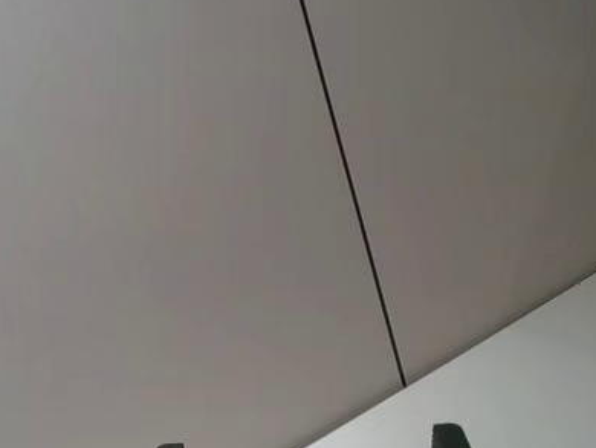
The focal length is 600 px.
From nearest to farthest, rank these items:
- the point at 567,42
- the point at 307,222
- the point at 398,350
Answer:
1. the point at 307,222
2. the point at 398,350
3. the point at 567,42

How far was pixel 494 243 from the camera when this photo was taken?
63.6 centimetres

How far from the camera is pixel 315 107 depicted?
524 mm

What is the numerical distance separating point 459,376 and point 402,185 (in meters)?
0.195

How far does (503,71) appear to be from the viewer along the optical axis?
61.4 cm

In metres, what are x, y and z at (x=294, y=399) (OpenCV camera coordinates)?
(-0.003, 0.160, 0.542)

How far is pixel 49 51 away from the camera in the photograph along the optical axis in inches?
16.61

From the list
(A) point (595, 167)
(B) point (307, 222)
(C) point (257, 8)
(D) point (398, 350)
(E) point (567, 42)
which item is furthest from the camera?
(A) point (595, 167)

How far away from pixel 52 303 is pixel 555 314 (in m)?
0.504

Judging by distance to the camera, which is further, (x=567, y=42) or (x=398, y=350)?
(x=567, y=42)

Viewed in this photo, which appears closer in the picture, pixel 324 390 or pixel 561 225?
pixel 324 390

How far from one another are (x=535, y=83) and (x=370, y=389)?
0.359m

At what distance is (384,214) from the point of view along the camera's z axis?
568 millimetres

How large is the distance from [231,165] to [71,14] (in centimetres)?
16.0

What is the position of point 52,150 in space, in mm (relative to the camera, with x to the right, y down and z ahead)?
(-175, -52, 428)

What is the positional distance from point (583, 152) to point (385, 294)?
0.972ft

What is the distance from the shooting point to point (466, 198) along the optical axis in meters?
0.611

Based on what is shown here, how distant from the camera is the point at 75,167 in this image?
437 millimetres

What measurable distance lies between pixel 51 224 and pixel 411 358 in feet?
1.196

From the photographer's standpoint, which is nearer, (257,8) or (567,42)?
(257,8)

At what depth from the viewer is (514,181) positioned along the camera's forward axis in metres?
0.638

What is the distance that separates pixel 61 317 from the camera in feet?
1.446

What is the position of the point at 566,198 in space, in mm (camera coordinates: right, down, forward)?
(300, -29, 677)
